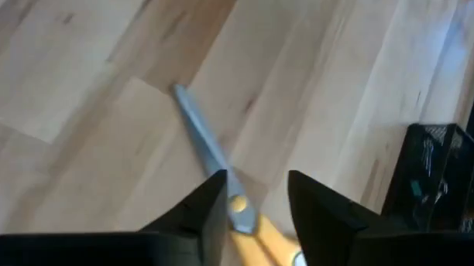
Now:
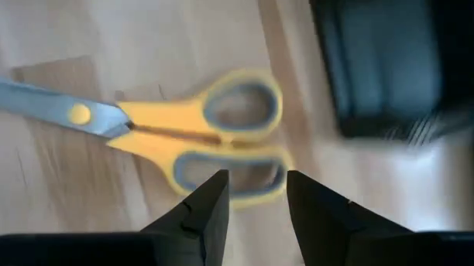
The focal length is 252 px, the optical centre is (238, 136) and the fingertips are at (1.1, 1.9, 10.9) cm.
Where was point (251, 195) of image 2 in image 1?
out of view
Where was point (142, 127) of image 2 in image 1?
[260, 238]
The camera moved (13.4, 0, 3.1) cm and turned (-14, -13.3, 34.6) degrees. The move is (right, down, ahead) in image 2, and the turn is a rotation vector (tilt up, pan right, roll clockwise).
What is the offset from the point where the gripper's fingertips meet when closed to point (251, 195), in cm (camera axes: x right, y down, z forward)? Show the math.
Same point in image 1: out of view, so can't triangulate
Depth ≈ 15.2 cm
Right of the camera = (x − centre x) × depth / focal length = (251 − 238) × 15.2 / 252 = 0.8 cm
Down from the camera = (y − centre y) × depth / focal length = (195 − 136) × 15.2 / 252 = 3.6 cm
From the fingertips = (right, down, depth) − fingertips = (0.8, 3.6, 15.2) − (1.1, 1.9, 10.9) = (-0.3, 1.7, 4.3) cm
Would the fingertips close on that exact spot? no
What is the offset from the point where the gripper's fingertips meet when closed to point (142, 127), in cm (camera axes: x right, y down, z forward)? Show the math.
Same point in image 1: (260, 238)
Lens distortion: small
Without the rotation = (260, 238) rotated by (14, 13.3, -34.6) degrees = (353, 132)
Shift in x = 353 − 142 = 211 px
Pixels from centre = 353 − 238 = 115 px
Depth = (focal length × move right − pixels from centre × move ahead) / shift = (252 × 13.4 − 115 × 3.1) / 211 = (3376.8 − 356.5) / 211 = 3020.3 / 211 = 14.3 cm
Right of the camera = (x − centre x) × depth / focal length = (142 − 238) × 14.3 / 252 = -5.4 cm
Down from the camera = (y − centre y) × depth / focal length = (127 − 136) × 14.3 / 252 = -0.5 cm
From the fingertips = (right, down, depth) − fingertips = (-5.4, -0.5, 14.3) − (1.1, 1.9, 10.9) = (-6.5, -2.4, 3.4) cm
Would the fingertips close on that exact spot? no
